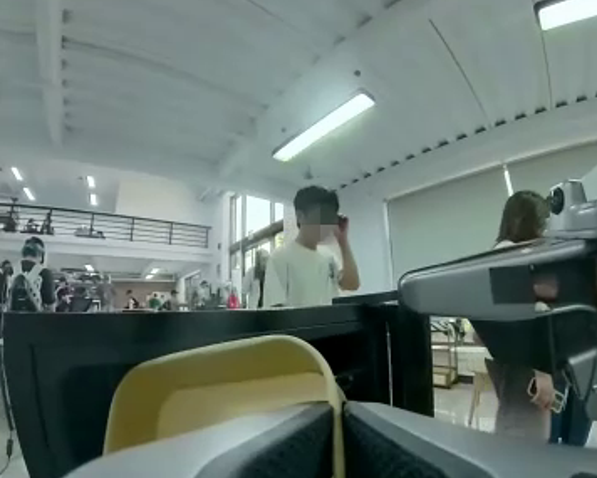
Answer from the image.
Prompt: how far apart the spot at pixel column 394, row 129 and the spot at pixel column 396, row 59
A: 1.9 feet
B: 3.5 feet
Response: B

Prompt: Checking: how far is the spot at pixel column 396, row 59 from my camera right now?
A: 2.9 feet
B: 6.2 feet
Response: B

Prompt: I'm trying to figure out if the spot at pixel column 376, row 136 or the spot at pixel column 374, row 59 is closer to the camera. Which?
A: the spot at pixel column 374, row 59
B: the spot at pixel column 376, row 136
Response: A

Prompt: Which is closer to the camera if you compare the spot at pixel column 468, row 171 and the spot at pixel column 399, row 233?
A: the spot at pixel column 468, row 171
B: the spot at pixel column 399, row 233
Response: A

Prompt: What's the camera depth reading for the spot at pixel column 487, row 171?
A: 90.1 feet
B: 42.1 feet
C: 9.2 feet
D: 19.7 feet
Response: C

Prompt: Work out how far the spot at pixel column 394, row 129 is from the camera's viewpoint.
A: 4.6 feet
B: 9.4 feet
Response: B

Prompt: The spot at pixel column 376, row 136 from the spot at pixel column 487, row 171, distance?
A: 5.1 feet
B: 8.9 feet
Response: A

